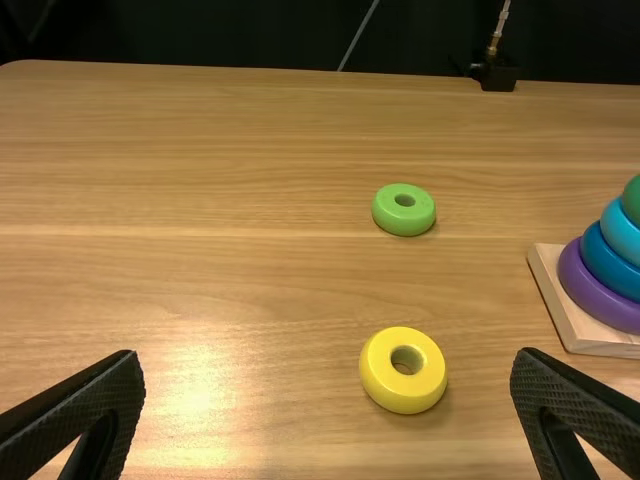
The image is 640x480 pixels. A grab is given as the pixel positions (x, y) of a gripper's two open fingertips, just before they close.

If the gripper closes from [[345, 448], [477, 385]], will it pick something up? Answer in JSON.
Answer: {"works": false, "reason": "slips"}

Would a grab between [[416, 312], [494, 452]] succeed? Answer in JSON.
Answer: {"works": false, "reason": "slips"}

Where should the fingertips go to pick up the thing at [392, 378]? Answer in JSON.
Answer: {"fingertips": [[343, 351], [459, 404]]}

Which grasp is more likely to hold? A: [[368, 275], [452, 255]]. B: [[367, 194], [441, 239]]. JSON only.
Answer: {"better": "B", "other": "misses"}

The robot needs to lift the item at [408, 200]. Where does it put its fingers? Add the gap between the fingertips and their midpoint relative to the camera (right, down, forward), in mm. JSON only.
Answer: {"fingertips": [[359, 206], [446, 225]], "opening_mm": 73, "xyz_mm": [66, -19, 327]}

